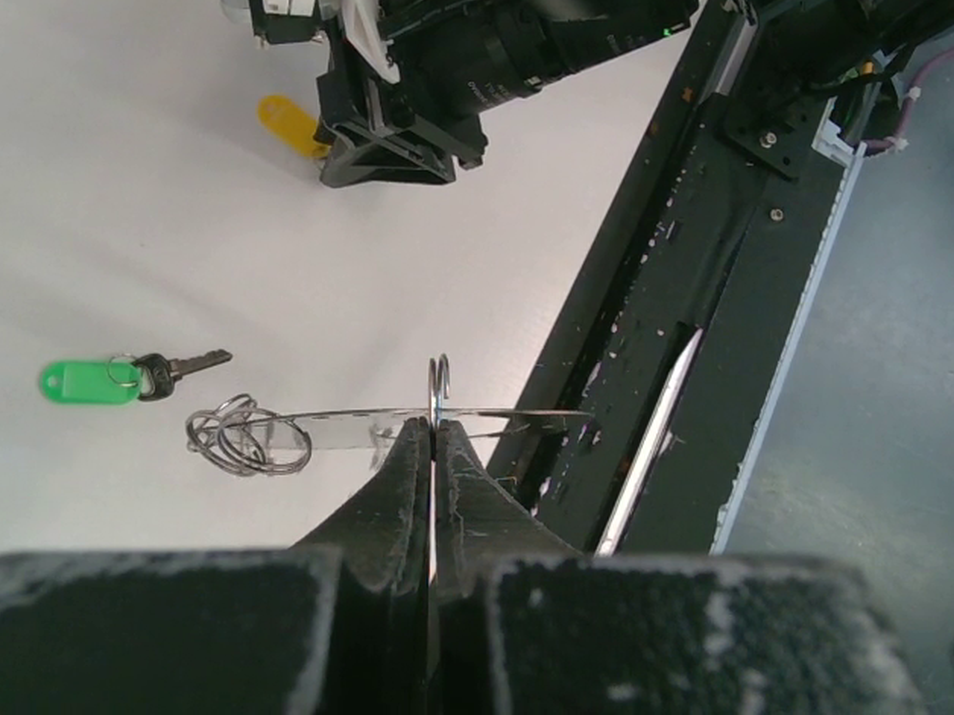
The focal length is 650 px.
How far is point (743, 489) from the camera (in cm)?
42.2
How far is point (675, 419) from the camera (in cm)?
41.7
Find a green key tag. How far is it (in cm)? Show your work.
Position in the image: (76, 381)
Endpoints: (40, 382), (140, 382)
Span in the image = 140 - 40 = 100 px
Actual span ≈ 5.0 cm
Distance = focal length * actual span / span in the image = 650 * 5.0 / 100 = 32.5 cm
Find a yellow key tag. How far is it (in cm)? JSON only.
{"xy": [283, 116], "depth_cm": 38.7}
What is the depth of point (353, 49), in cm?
25.5
